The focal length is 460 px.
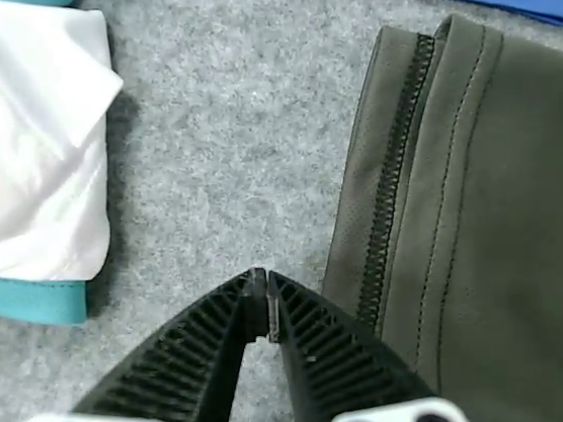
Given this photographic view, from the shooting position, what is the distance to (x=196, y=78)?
164 mm

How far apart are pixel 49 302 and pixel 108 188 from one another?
42 mm

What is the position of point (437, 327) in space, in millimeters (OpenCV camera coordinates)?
(49, 36, 144)

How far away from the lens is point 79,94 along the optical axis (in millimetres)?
147

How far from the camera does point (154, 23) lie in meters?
0.168

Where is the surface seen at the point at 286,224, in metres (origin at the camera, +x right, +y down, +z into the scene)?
(0.002, 0.004, 0.156)

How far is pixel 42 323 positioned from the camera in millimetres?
144

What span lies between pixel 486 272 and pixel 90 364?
133 mm

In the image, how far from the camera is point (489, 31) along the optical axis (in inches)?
5.66

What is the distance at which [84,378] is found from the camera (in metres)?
0.155

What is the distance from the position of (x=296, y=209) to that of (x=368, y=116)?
0.039 meters

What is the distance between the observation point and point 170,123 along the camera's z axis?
163 mm

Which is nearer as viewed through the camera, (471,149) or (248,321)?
(248,321)

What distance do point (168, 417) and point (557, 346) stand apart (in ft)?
0.401

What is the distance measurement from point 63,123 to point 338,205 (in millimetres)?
90

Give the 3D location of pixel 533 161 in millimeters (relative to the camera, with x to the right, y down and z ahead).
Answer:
(81, -16, 149)

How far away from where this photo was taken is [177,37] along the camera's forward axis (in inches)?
6.57

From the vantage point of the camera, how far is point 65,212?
13.9 cm

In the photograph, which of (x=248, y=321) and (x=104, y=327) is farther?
(x=104, y=327)

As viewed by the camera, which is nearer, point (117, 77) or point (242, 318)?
point (242, 318)

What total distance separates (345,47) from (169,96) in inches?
2.55
